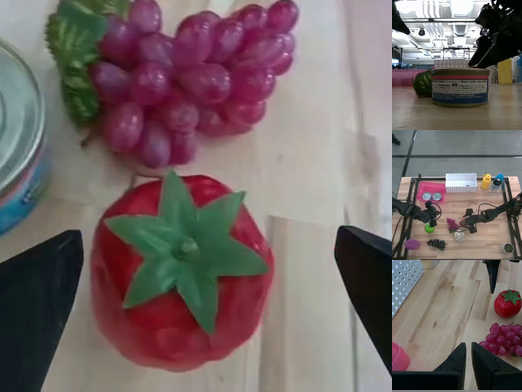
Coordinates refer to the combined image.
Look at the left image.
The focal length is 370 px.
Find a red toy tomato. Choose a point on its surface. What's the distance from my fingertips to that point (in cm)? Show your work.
Where the fingertips would meet: at (219, 248), depth ≈ 10.9 cm
Red toy tomato: at (180, 267), depth ≈ 10.5 cm
Ahead = object depth − fingertip depth = 10.5 − 10.9 = -0.4 cm
Right of the fingertips ≈ -1.1 cm
Down from the fingertips ≈ 0.5 cm
Total distance = √(ahead² + right² + down²) = √((-0.4)² + (-1.1)² + 0.5²) = 1.3 cm
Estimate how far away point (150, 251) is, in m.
0.105
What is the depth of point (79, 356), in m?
0.145
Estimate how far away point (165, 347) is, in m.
0.101
